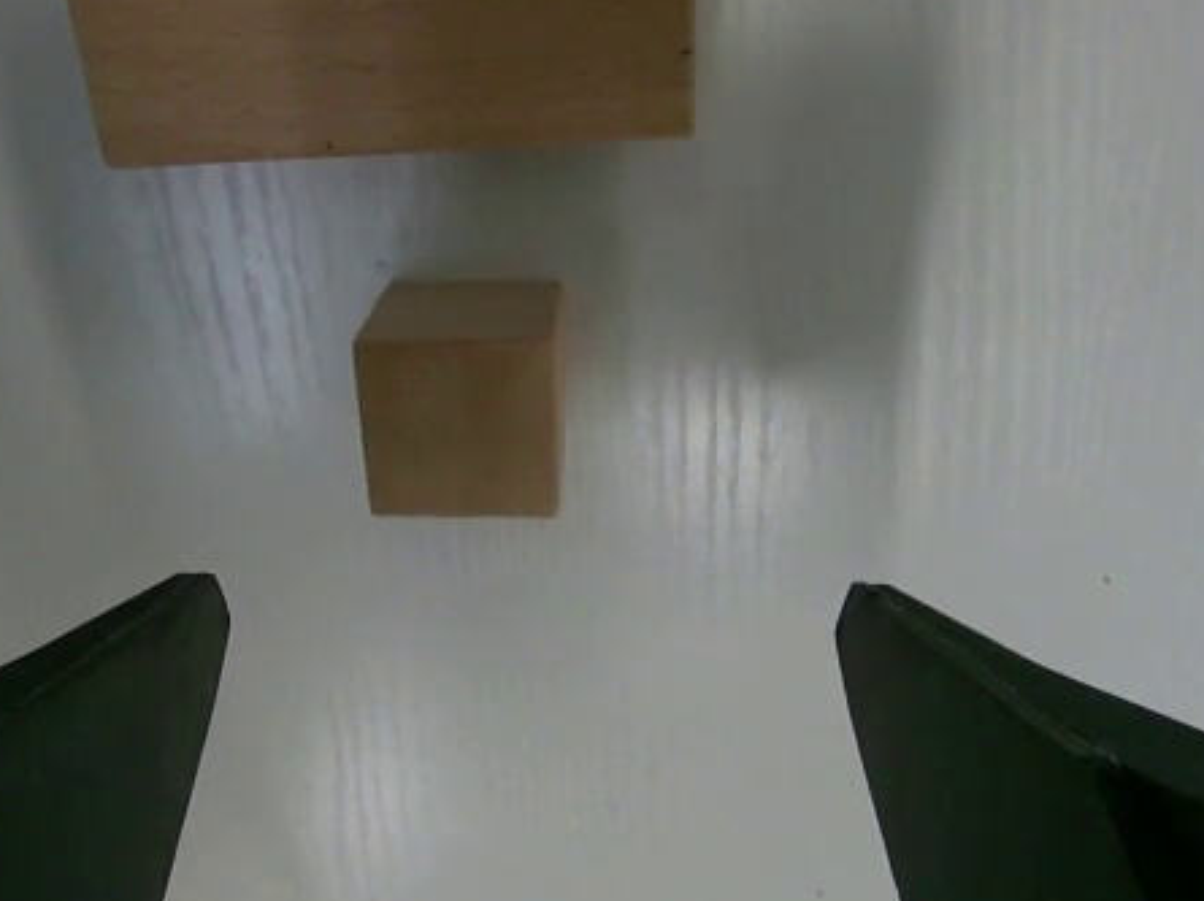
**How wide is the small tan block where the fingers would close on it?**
about 0.030 m

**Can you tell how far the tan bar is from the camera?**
about 0.150 m

